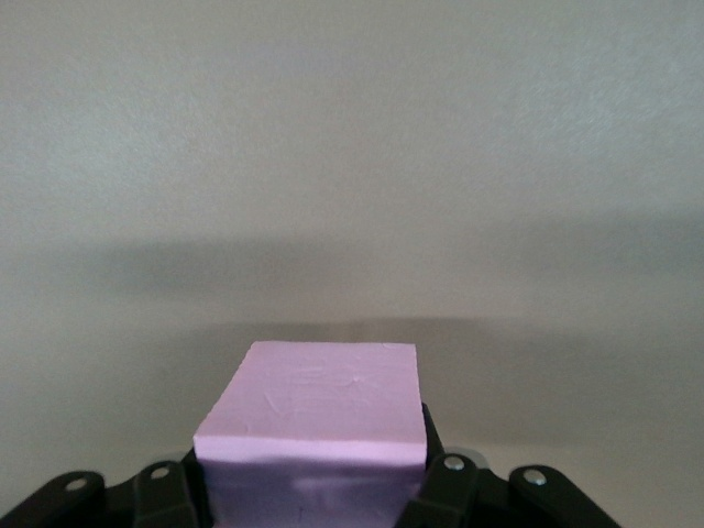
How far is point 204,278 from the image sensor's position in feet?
0.785

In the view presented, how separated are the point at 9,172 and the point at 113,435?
16.8 centimetres

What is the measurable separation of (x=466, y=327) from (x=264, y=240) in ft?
0.392

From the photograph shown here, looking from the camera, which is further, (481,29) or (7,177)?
(7,177)

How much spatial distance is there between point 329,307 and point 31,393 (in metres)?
0.200

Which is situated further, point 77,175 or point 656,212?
point 77,175

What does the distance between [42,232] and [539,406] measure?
299 millimetres

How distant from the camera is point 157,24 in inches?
8.47

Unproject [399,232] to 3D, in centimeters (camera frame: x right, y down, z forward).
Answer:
(2.4, -1.7, 22.4)

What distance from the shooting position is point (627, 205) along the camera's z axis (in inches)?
8.30

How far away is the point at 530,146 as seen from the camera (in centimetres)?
21.0

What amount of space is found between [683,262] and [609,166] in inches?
2.46

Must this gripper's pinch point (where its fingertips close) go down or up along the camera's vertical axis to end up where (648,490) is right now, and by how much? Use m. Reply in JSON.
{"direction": "down", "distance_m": 0.067}

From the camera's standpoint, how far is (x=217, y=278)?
0.239 m

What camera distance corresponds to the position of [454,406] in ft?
0.786

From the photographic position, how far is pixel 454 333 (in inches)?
9.12

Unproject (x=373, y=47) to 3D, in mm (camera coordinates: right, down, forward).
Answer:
(9, -107, 208)

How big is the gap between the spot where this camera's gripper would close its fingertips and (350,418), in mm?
51

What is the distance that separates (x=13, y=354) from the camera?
0.856ft

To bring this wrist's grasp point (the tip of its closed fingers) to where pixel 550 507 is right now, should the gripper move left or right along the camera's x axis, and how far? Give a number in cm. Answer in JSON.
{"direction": "right", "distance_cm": 5.4}

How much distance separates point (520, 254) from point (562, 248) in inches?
0.83

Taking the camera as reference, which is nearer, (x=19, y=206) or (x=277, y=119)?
(x=277, y=119)

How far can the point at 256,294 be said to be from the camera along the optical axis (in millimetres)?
238

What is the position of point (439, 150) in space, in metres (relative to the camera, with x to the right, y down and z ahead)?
(0.043, -0.058, 0.214)

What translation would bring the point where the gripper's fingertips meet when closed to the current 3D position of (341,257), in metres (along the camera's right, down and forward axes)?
(0.004, -0.064, 0.066)
